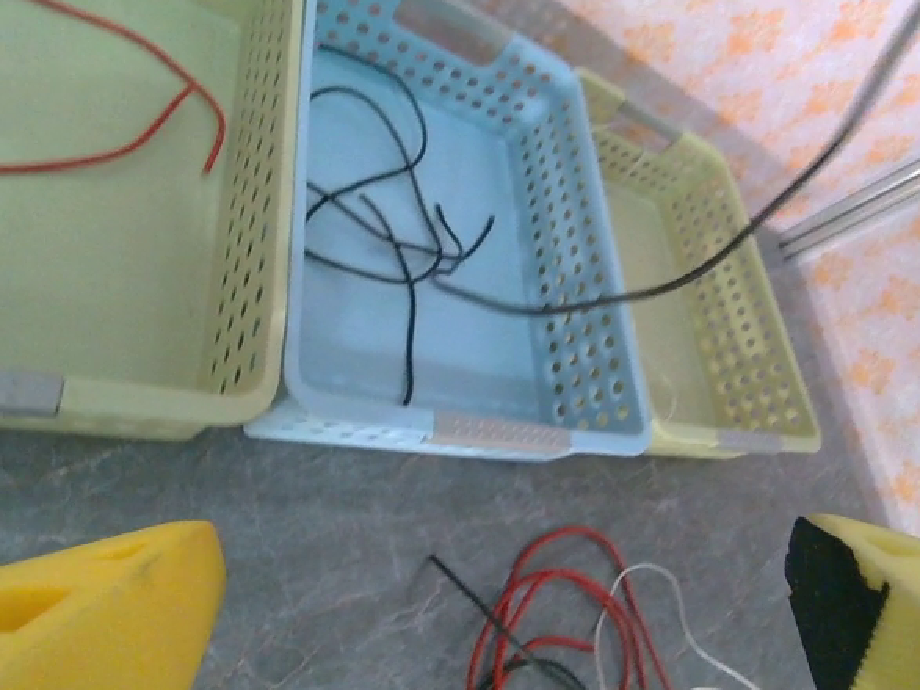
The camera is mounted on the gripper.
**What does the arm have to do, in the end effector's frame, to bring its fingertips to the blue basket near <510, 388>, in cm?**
right by 0.5 cm, down by 14.4 cm, forward by 27.5 cm

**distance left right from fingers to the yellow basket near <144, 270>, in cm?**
left by 16.9 cm

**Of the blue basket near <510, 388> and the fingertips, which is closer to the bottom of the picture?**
the fingertips

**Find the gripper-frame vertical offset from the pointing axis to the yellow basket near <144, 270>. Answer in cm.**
down by 3.3 cm

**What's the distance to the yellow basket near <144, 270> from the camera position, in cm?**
about 29.0 cm

